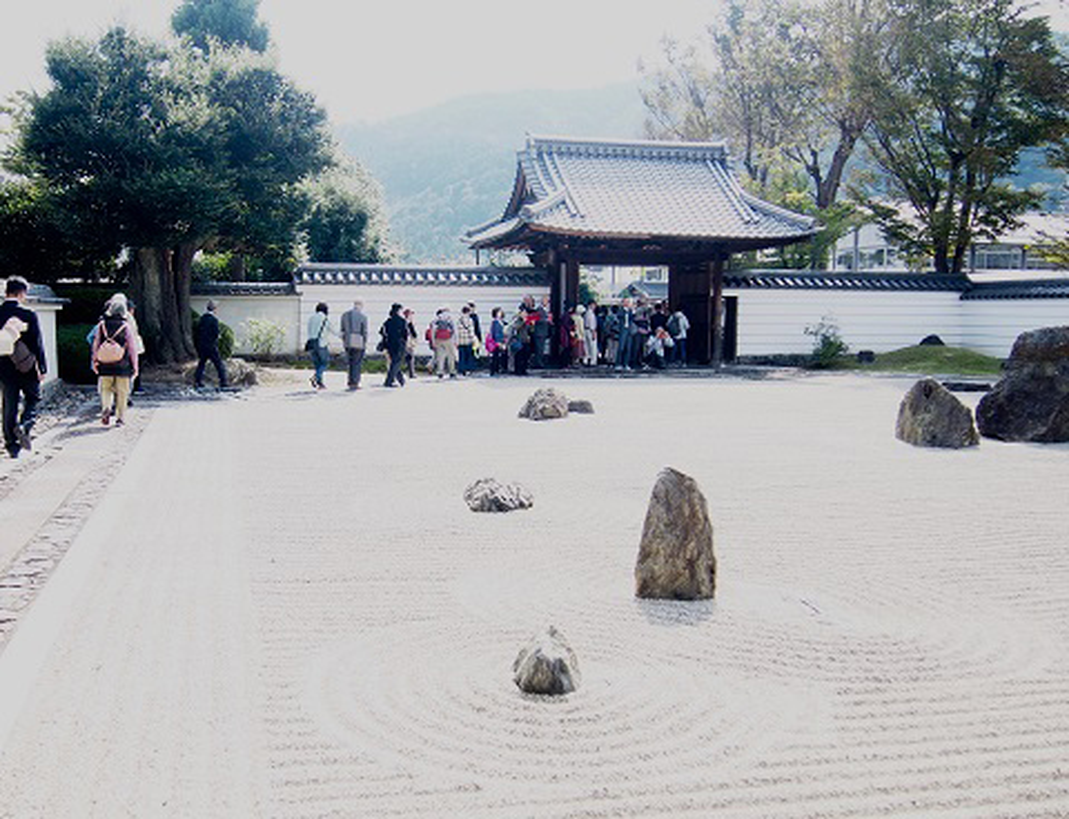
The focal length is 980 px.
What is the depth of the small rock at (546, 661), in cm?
437.5
